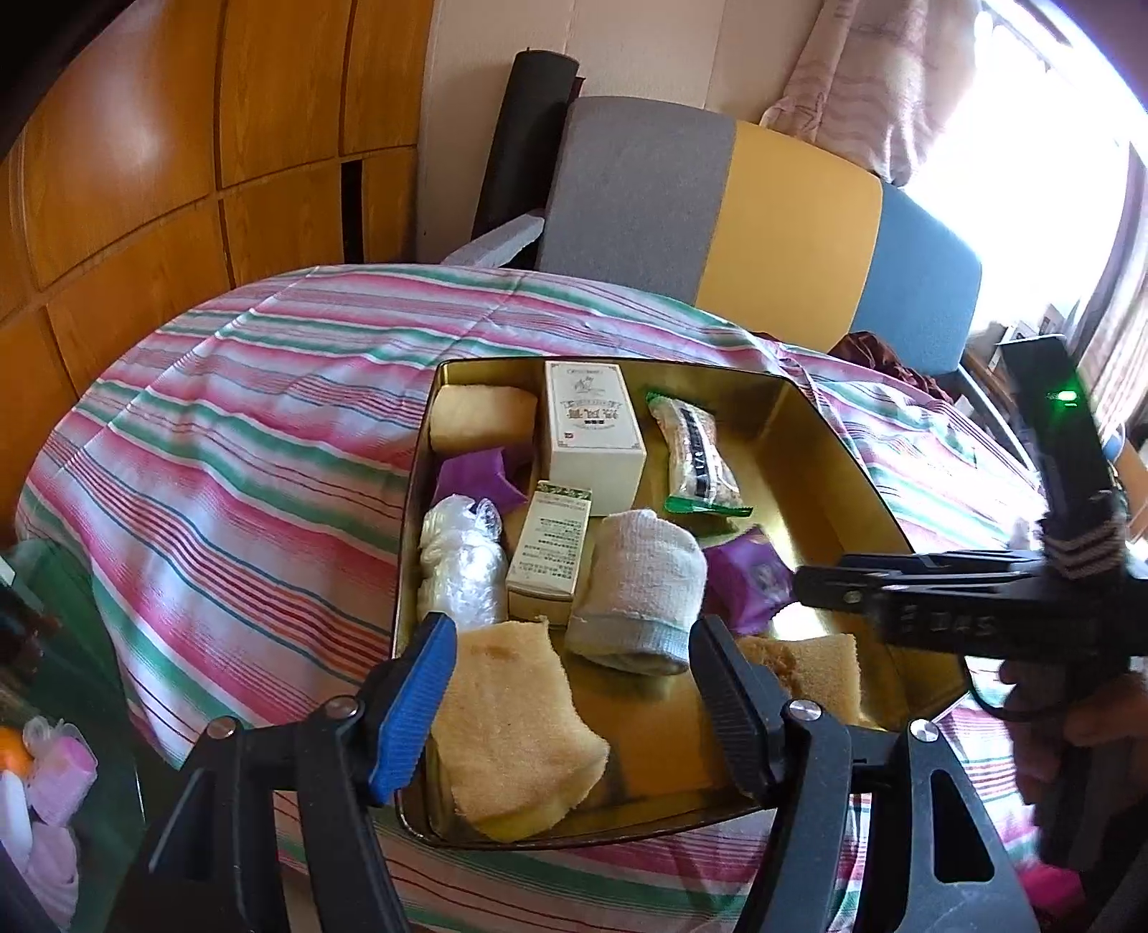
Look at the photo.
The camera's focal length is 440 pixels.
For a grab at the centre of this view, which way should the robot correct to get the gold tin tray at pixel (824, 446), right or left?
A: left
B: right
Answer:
B
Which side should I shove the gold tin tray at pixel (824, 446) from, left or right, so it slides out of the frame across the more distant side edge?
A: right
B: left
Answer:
A
